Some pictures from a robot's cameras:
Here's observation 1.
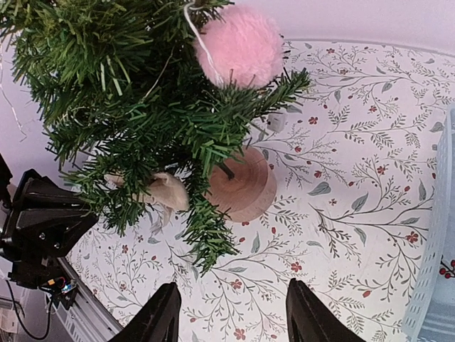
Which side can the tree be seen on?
Left
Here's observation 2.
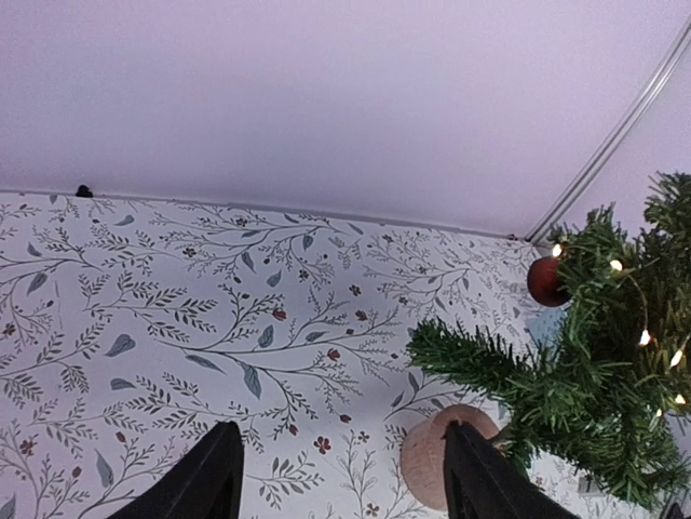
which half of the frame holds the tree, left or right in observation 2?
Right
